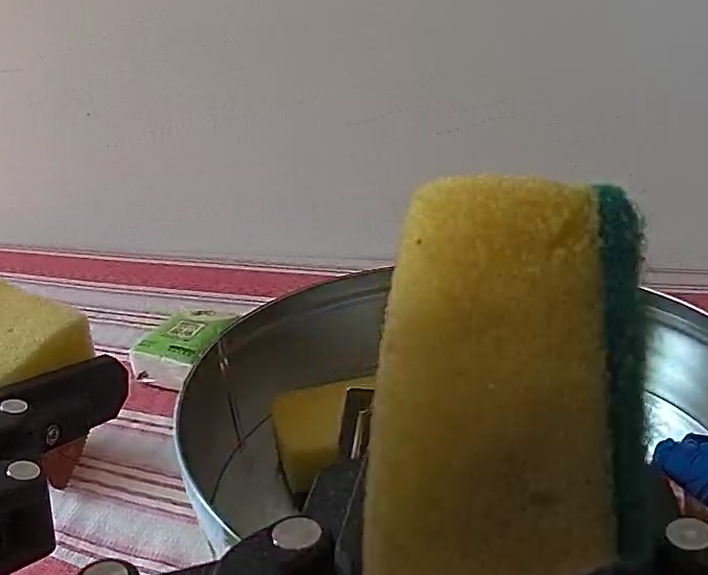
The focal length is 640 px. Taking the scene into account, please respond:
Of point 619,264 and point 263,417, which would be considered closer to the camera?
point 619,264

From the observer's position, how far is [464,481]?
0.234ft

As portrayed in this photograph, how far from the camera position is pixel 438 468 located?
0.07 m

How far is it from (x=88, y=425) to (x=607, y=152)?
17.72 inches

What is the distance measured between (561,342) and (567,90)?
0.45 meters

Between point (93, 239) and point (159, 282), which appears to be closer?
point (159, 282)

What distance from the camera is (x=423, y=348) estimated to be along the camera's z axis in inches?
3.12

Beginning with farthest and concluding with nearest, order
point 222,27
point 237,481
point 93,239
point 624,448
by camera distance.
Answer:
point 93,239 > point 222,27 > point 237,481 > point 624,448

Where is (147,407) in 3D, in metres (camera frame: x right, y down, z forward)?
(-0.120, 0.069, 0.357)

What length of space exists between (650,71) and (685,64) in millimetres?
31

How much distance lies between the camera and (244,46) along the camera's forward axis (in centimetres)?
51.2

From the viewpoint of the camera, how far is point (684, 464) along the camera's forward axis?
0.793 ft

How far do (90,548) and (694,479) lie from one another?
0.26 m

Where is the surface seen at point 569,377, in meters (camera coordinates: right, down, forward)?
(0.025, 0.011, 0.073)

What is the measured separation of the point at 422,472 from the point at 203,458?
209 millimetres

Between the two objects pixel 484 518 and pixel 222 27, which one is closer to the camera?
pixel 484 518

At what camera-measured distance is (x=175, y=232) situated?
59.1 centimetres

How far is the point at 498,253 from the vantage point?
8.1 cm

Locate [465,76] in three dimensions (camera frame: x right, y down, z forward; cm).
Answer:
(8.4, -16.6, 48.5)

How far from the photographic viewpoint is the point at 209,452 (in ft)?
0.89

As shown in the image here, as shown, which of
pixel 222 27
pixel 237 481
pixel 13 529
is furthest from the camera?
pixel 222 27

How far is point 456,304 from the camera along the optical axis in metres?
0.08

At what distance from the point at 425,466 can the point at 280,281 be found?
1.496ft
